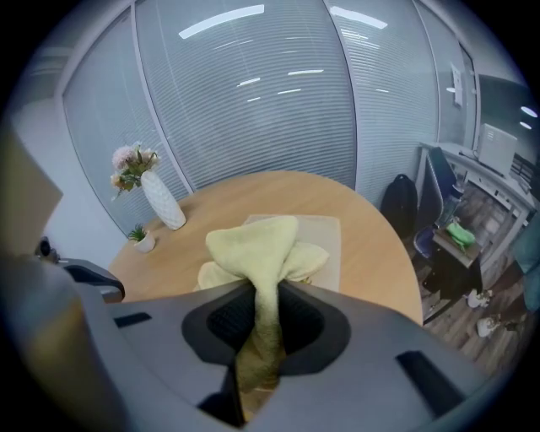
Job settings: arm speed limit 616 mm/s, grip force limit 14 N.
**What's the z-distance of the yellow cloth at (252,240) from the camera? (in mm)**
117 millimetres

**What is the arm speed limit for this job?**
616 mm/s

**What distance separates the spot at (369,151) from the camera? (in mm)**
668 millimetres

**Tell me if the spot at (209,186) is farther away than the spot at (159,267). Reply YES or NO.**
YES

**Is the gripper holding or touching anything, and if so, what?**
The gripper is holding a pale yellow cloth between its two dark fingertips.

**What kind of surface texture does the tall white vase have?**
A raised diamond-like pattern

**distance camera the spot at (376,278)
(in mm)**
125 millimetres

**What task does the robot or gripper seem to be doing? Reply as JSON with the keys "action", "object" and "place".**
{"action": "handling", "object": "yellow cloth", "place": "wooden table"}

